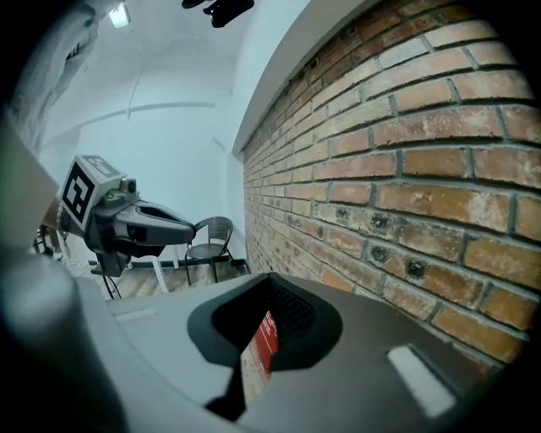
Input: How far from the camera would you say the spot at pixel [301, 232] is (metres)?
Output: It's roughly 0.459m from the lens.
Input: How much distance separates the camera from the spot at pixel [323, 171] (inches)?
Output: The camera is 13.4in from the spot at pixel [323, 171].
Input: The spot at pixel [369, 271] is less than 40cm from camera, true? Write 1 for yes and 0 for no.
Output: 1
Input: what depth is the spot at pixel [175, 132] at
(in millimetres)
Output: Looks like 1191mm.
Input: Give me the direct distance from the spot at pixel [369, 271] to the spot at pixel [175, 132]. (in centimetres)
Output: About 200.8cm apart.
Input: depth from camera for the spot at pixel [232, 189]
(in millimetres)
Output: I'd say 1463mm.
